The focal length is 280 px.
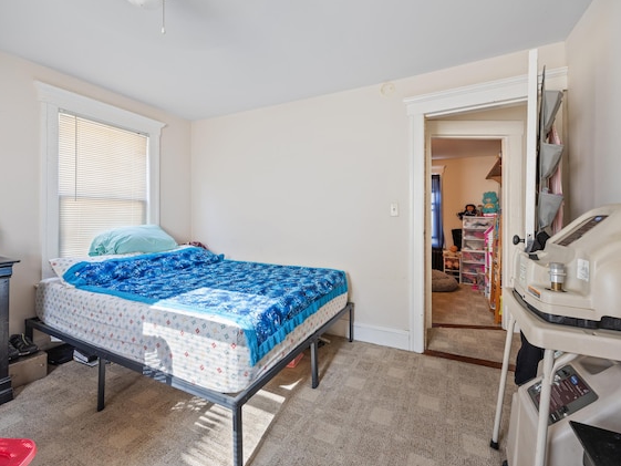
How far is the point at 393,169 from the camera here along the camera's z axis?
2.53 metres

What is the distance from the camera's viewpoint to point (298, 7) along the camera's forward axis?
1.65m

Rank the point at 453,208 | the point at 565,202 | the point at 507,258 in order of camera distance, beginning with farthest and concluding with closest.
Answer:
the point at 453,208, the point at 507,258, the point at 565,202

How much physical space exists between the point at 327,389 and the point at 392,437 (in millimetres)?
526

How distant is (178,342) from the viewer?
4.68 feet

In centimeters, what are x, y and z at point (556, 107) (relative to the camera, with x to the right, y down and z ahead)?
(133, -68, 152)

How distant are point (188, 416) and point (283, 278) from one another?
111 centimetres

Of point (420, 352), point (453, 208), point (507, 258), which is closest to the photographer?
point (420, 352)

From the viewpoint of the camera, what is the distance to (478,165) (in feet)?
18.8

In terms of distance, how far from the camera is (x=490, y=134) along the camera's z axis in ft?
9.43

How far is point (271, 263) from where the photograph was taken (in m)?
3.09

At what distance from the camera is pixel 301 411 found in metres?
1.68

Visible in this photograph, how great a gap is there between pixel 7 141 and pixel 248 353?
2.56 meters

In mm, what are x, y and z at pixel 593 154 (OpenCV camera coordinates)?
(1575, -437, 1569)

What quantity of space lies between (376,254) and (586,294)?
1.78 meters

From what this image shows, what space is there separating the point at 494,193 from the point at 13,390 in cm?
630

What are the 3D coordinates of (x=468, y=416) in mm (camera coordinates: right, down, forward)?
(915, 1061, 1631)

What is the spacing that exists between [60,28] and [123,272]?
1.73m

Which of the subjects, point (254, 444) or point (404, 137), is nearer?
point (254, 444)

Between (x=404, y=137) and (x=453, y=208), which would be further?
(x=453, y=208)

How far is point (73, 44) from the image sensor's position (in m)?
2.02

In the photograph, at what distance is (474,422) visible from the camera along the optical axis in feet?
5.21

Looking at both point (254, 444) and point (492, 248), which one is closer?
point (254, 444)
